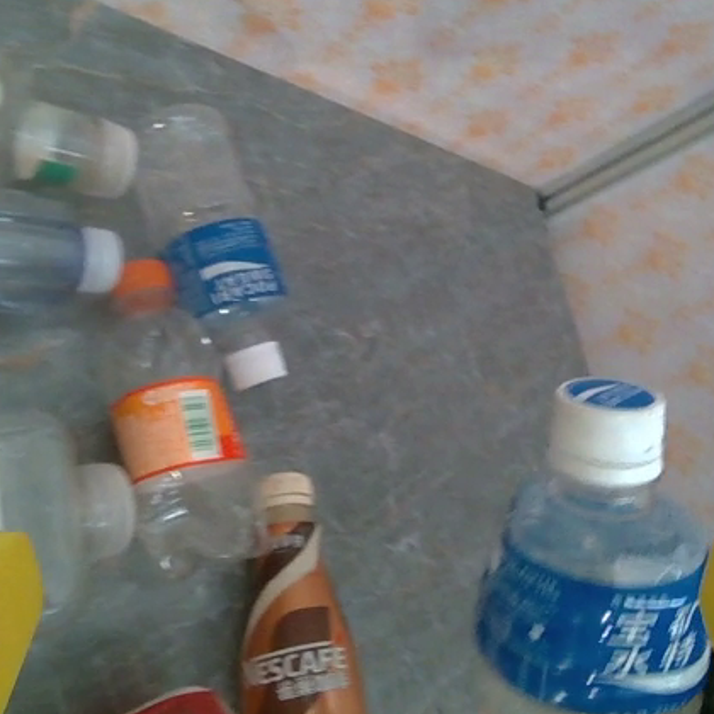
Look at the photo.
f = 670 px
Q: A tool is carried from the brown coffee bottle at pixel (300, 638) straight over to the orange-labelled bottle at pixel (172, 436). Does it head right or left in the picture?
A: left
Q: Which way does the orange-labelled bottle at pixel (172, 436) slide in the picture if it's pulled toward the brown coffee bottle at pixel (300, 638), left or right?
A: right
